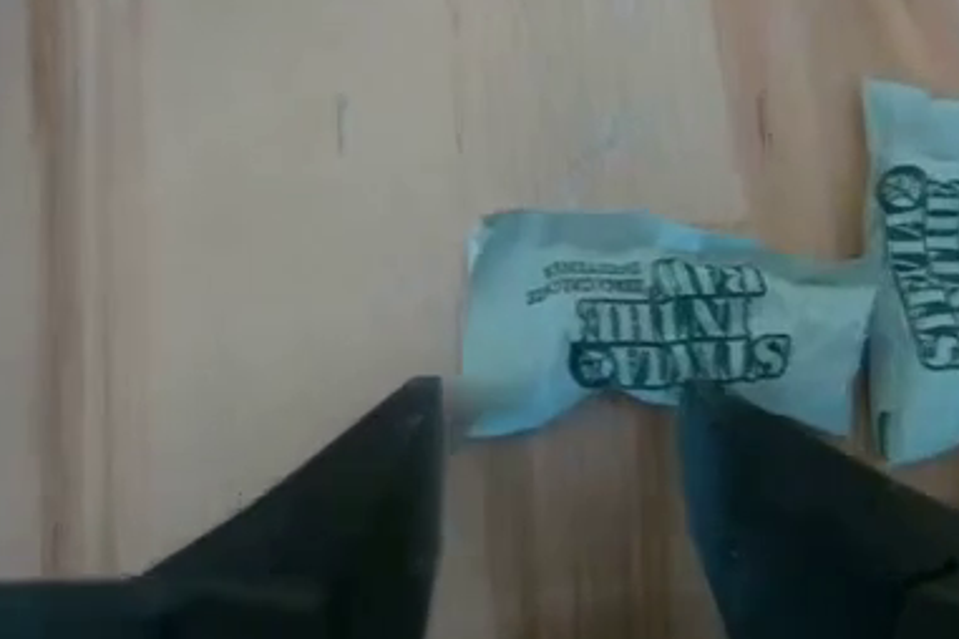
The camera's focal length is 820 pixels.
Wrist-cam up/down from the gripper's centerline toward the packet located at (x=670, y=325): Up
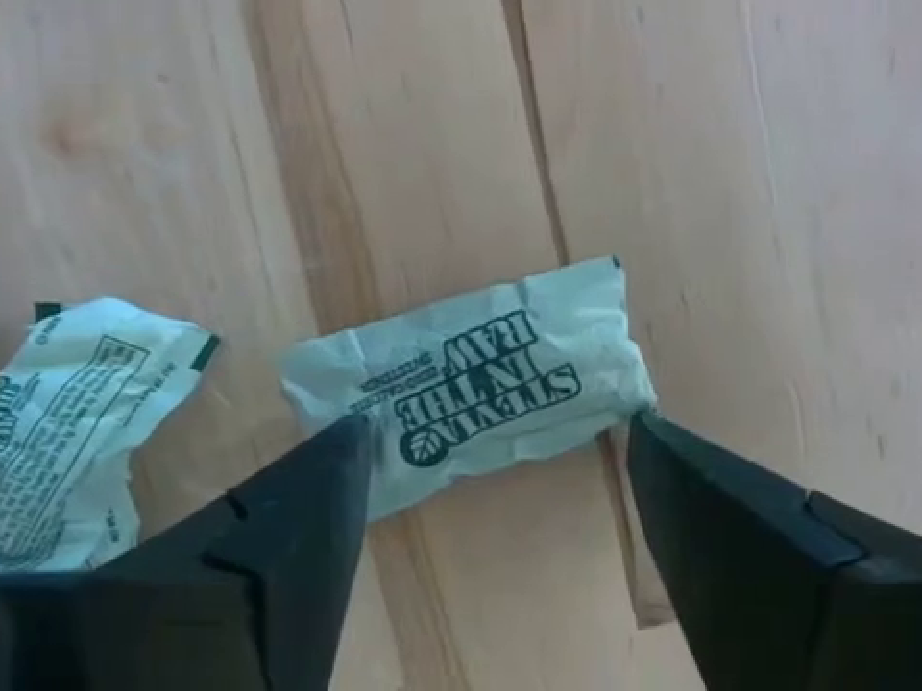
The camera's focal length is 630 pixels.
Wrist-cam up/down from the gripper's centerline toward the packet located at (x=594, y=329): Up
